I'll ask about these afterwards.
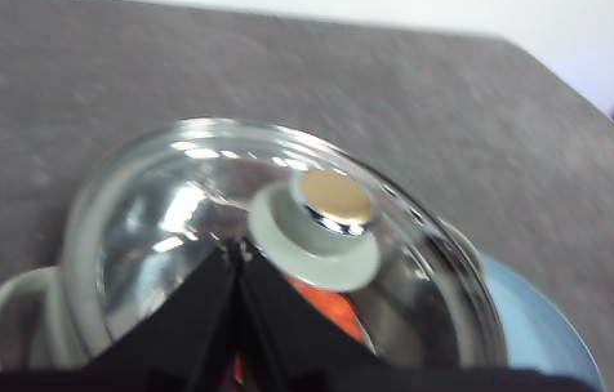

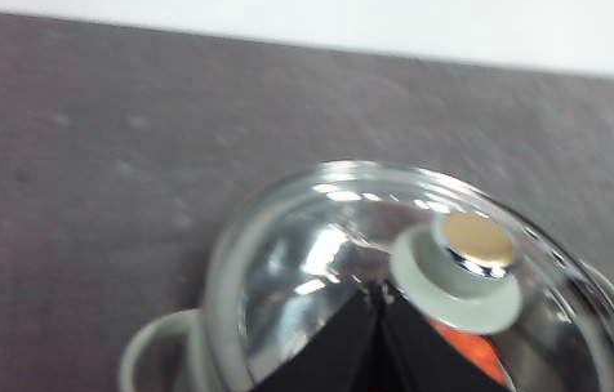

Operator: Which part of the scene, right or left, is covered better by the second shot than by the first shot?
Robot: left
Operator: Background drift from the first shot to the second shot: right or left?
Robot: right
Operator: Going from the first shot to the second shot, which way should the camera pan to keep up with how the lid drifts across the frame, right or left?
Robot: right
